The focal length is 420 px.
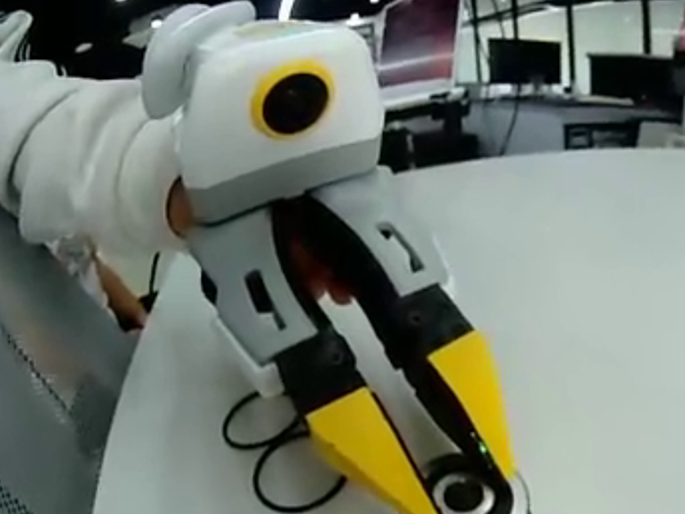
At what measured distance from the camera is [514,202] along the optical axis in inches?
16.70

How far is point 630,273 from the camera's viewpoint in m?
0.247

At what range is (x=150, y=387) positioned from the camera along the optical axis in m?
0.248

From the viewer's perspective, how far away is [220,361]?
0.254 meters

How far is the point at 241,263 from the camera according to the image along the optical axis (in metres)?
0.143

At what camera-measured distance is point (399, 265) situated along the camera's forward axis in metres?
0.144

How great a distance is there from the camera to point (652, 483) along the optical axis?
10.6 cm

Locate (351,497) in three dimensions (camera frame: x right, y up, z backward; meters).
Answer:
(-0.001, -0.090, -0.143)

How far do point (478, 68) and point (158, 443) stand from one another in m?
4.424

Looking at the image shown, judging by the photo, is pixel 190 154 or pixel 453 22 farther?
pixel 453 22

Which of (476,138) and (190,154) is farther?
(476,138)

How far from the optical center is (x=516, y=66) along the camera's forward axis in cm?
233.6

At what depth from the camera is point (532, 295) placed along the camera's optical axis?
0.801 feet

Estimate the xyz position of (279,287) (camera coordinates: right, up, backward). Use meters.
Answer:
(-0.021, -0.010, -0.139)

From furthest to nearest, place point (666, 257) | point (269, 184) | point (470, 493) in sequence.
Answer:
point (666, 257) → point (269, 184) → point (470, 493)

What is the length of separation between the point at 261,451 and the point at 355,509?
0.058 metres

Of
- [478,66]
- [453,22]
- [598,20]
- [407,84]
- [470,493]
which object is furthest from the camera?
[478,66]

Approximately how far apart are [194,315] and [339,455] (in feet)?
0.810

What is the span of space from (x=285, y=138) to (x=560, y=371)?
0.161m

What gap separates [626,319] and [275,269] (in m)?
0.196

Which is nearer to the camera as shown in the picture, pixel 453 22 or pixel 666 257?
pixel 666 257

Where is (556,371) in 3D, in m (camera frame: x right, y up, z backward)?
(0.102, -0.054, -0.178)

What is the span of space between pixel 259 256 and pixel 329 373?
48 mm
